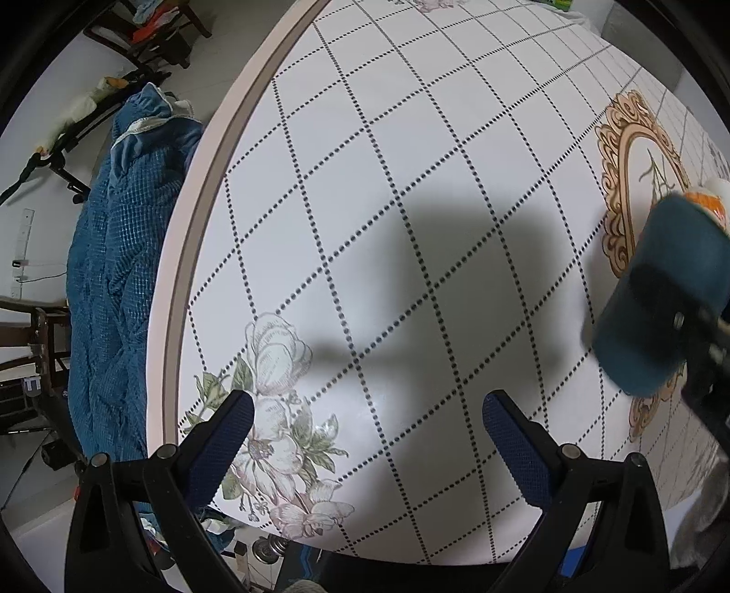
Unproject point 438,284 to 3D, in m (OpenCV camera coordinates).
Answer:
(0.043, -0.015, 0.166)

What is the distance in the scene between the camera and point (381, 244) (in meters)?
0.168

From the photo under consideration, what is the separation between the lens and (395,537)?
0.549ft

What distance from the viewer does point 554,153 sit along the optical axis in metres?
0.155

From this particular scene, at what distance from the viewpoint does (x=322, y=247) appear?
0.172 metres

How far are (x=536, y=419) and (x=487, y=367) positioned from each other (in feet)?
0.194

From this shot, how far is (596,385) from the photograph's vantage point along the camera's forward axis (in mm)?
153

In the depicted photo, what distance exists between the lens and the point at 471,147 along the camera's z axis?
0.161 meters

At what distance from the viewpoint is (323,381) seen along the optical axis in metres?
0.172

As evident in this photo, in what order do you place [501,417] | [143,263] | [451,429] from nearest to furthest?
[501,417] → [451,429] → [143,263]

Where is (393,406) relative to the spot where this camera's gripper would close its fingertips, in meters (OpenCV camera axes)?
(0.016, 0.026, 0.037)

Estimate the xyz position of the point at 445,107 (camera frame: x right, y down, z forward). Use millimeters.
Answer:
(59, -151, 162)

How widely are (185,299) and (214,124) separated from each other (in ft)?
0.515

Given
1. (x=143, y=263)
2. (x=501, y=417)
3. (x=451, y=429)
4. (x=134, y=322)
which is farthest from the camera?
(x=134, y=322)

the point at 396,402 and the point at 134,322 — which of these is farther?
the point at 134,322

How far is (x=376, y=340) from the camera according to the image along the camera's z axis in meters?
0.169

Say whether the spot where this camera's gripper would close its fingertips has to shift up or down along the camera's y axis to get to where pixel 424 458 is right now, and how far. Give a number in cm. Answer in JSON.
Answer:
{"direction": "down", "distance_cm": 6.5}

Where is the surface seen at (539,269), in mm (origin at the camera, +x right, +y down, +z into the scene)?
(114, -27, 158)

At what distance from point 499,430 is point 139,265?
28.26 inches

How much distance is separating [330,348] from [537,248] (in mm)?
151

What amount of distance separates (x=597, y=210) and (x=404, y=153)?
6.19 inches

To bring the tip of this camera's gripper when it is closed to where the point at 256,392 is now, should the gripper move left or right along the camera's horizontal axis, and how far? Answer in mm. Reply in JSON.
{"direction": "left", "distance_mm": 76}

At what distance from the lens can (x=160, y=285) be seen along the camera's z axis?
18.5cm

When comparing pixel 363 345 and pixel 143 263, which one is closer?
pixel 363 345

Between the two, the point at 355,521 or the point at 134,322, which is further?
the point at 134,322

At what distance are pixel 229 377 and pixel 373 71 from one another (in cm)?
26.5

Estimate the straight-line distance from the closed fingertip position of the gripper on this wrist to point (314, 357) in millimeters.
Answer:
54
